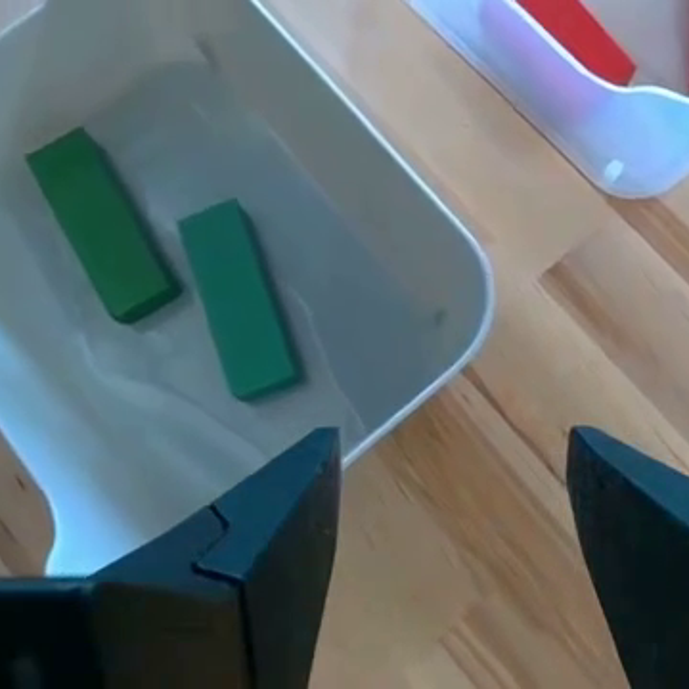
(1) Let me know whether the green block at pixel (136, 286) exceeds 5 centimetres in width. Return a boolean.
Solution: False
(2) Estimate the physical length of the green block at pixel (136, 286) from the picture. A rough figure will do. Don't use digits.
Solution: Eight centimetres.
